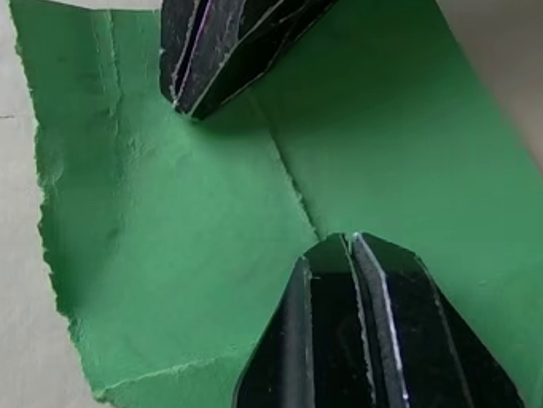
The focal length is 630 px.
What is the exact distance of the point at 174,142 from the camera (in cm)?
11.3

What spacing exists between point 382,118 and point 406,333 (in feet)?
0.194

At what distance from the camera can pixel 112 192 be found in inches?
4.21

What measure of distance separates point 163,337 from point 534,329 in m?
0.059

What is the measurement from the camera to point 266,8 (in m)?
0.101

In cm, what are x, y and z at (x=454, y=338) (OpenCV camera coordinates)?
(2.0, 1.5, 6.8)

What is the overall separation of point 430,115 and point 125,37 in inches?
2.41

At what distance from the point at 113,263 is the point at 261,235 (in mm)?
24

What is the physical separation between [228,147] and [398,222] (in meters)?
0.033

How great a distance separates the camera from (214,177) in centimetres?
11.0

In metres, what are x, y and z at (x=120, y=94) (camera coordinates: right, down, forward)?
(-0.028, -0.020, 0.117)

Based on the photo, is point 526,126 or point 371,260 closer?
point 371,260

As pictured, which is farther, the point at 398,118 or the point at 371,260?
the point at 398,118

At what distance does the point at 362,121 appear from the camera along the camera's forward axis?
11.7cm

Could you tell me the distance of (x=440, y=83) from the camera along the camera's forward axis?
120 millimetres

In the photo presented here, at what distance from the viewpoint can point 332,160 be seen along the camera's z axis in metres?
0.113

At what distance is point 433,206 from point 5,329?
73 mm

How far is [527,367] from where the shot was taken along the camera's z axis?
0.313 feet

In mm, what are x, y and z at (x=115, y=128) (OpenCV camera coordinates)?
(-28, -14, 113)

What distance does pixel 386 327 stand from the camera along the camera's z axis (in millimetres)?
68
